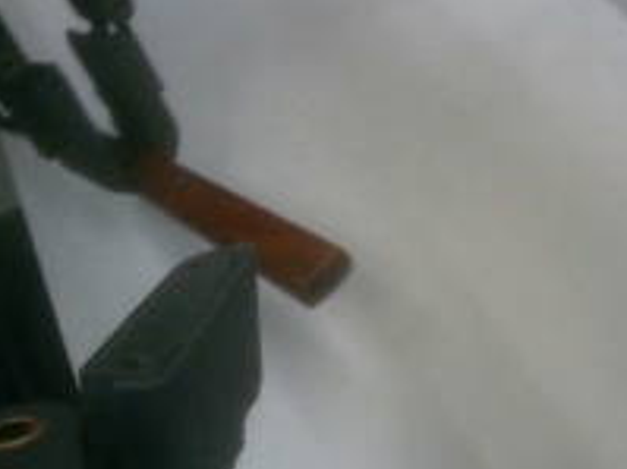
How far away from the viewer does the point at (360, 96) sit? No need to be exact.

It's roughly 24 cm from the lens.

How far into the scene is the point at (99, 429), counting from the camera? No need to be exact.

Roughly 7 cm.

What's the as-the-crow-flies distance from the point at (99, 429) to the point at (137, 171)? No need to be exact.

Straight line: 15 cm.

how far away is the point at (137, 171) from the camera in this shot
No need to be exact.

21 cm.

Please compare the point at (64, 435) and the point at (1, 48) and say which is nearer to the camera.

The point at (64, 435) is closest.

